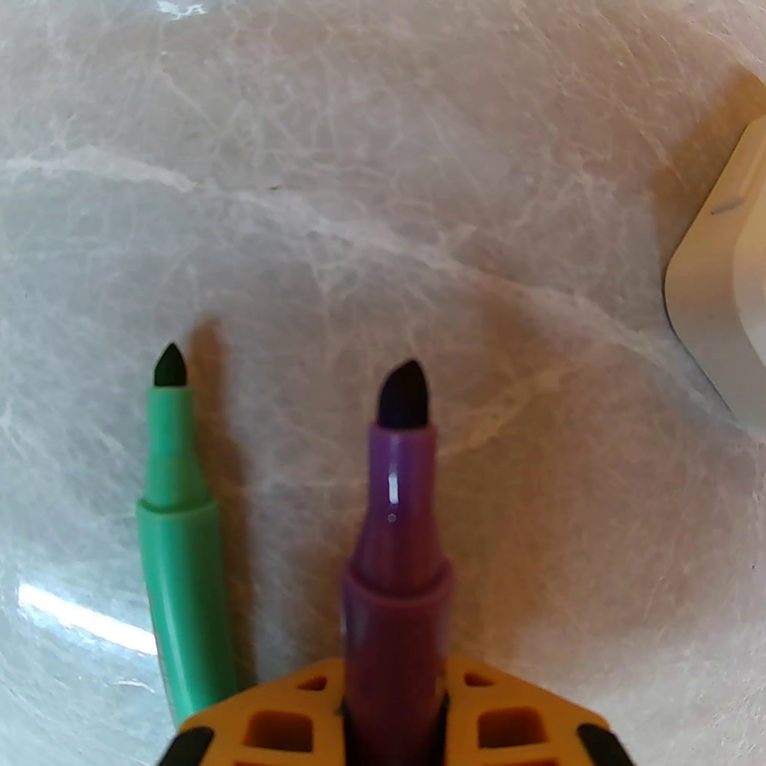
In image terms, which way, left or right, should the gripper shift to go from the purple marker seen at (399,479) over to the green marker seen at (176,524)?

left

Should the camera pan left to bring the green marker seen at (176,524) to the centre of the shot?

yes

